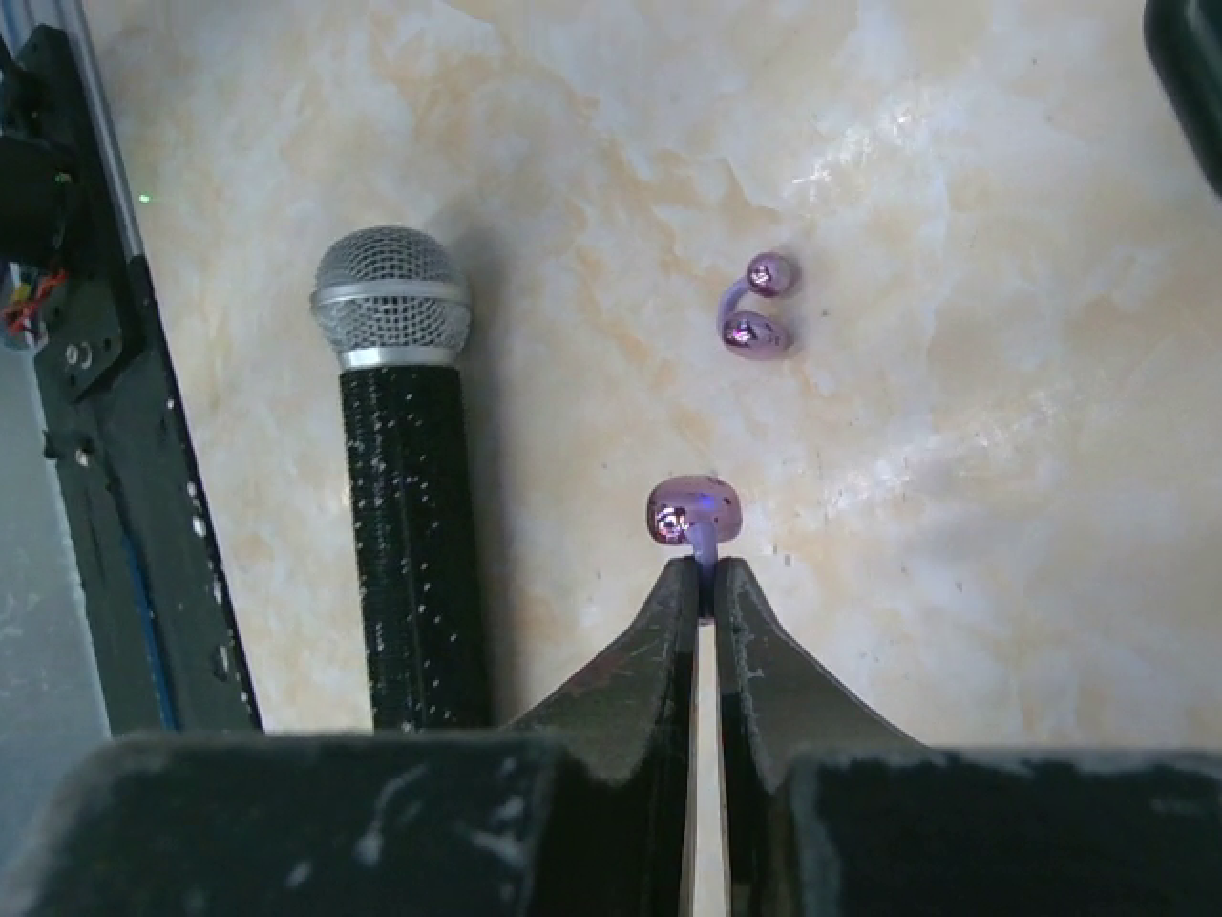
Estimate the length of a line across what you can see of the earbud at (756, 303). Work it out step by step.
Physical size ≈ 2.9 cm
Edges: (752, 357), (761, 254)
Apparent size = √((761 - 752)² + (357 - 254)²) = 103 px
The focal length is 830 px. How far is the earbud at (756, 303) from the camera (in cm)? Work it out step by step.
Depth = focal length × physical size / apparent size = 830 × 2.9 / 103 = 23.4 cm
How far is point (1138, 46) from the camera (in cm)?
19.1
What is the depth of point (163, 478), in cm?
40.4
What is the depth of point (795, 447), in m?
0.237
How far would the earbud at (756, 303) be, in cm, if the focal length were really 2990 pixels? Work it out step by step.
Depth = focal length × physical size / apparent size = 2990 × 2.9 / 103 = 84.2 cm
